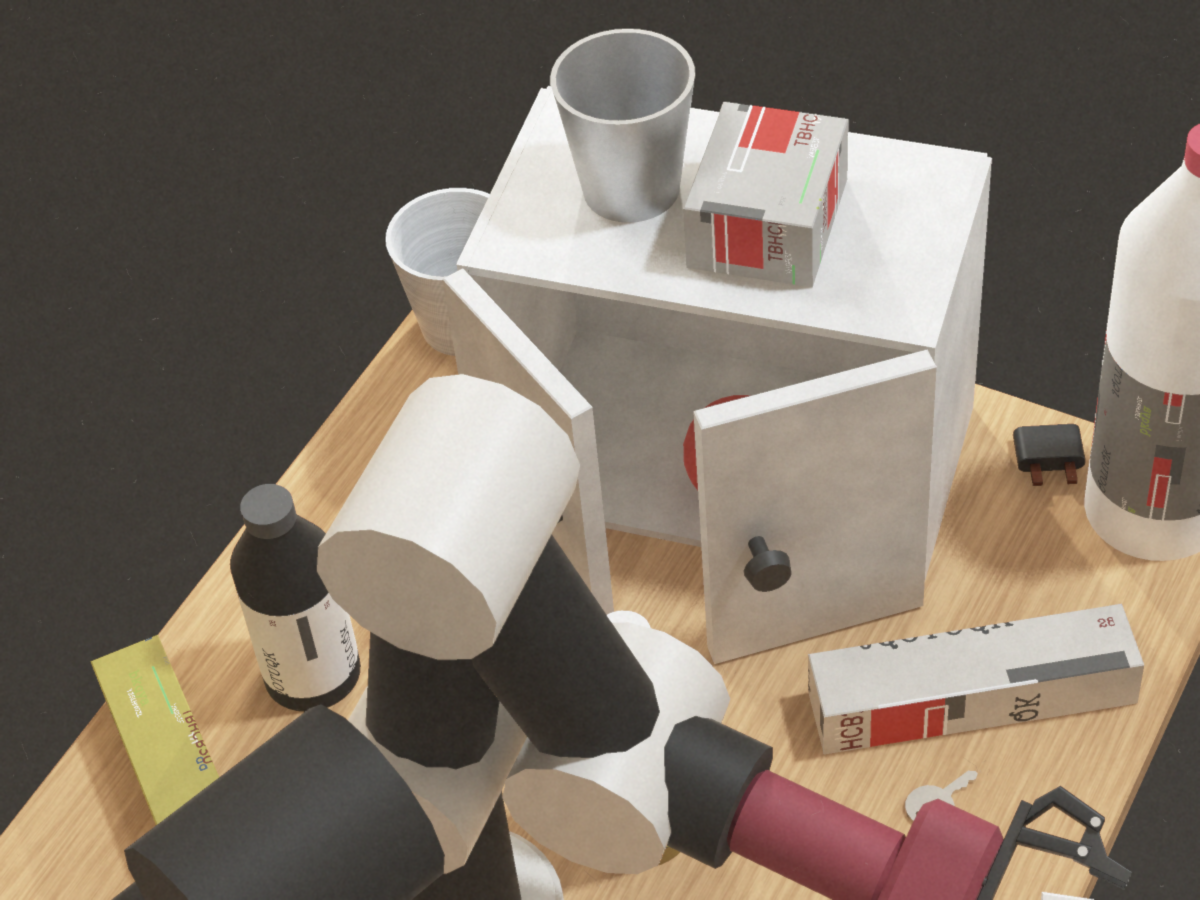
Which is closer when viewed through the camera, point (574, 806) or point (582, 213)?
point (574, 806)

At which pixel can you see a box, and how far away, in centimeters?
[766, 194], 135.0 centimeters

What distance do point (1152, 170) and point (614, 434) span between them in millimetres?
1611

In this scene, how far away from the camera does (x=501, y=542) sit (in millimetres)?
1013

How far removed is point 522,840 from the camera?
1.361 metres

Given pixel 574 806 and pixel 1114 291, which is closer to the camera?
pixel 574 806

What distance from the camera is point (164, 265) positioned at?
302.1 centimetres

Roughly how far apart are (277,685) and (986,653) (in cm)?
42.5

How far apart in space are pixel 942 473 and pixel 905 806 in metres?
0.216

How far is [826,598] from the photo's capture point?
1.452m

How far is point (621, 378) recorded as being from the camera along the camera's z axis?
5.326 feet

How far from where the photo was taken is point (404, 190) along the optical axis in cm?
308.0

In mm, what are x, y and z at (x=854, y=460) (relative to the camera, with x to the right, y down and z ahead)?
(144, 6, 1362)

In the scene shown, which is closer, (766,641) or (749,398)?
(749,398)

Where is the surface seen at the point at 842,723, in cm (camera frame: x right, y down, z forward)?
(14.1, 15.9, 140.2)

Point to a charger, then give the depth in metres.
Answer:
[1049, 450], 1.547 metres

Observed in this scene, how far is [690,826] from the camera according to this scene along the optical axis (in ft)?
3.779

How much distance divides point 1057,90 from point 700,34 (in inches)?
19.02

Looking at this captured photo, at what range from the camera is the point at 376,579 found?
1.025m
